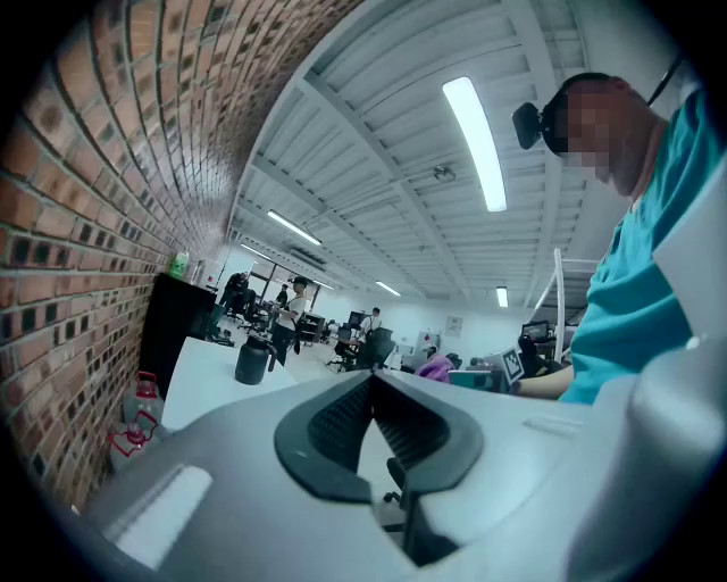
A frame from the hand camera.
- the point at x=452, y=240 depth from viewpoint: 9.0 ft
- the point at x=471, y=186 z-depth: 5.5 ft
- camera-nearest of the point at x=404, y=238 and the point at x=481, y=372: the point at x=481, y=372
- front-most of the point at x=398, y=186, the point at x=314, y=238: the point at x=398, y=186
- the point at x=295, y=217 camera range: 11.2 ft
